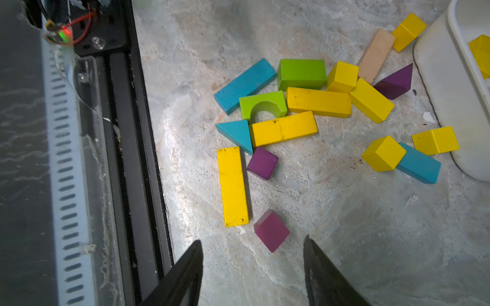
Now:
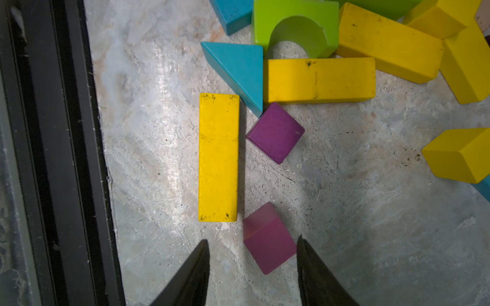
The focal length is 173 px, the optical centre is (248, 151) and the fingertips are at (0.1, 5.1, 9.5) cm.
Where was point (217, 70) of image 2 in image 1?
[224, 135]
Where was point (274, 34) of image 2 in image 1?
[252, 111]
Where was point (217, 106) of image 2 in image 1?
[227, 154]
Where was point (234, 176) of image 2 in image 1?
[243, 193]
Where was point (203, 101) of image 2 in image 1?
[219, 153]
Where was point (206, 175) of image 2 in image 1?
[226, 196]
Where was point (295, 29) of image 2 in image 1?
[264, 105]
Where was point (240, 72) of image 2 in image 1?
[236, 134]
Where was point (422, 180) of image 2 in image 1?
[369, 176]
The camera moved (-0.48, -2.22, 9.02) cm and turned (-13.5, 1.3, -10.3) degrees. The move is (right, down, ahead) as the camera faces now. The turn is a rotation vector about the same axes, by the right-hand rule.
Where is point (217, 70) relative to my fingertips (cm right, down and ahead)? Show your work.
Same point in image 1: (224, 135)
Lens distortion: small, but non-square pixels can throw off triangulation
Depth: about 13.5 cm
Right of the camera: about -2.5 cm
Down from the camera: about -5.9 cm
From the fingertips = (right, down, depth) - fingertips = (-2.5, -5.9, 13.5) - (0.1, 5.1, 9.5) = (-2.6, -11.0, 4.0) cm
Between the fingers? no
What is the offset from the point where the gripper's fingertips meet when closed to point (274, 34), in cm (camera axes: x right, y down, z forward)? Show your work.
Same point in image 1: (252, 111)
Lens distortion: small
With the camera's turn undone = (252, 111) rotated by (13.5, -1.3, 10.3) degrees = (260, 66)
Shift in y = 66 - 34 = 32 px
Pixels from centre = 66 - 151 = -85 px
Depth = (focal length * move down - pixels from centre * move ahead) / shift = (173 * (-2.22) - (-85) * 9.02) / 32 = (-384.06 - (-766.7)) / 32 = 382.64 / 32 = 12.0 cm
Right of the camera: about 1.8 cm
Down from the camera: about -7.6 cm
From the fingertips = (right, down, depth) - fingertips = (1.8, -7.6, 12.0) - (0.1, 5.1, 9.5) = (1.7, -12.7, 2.5) cm
Between the fingers? no
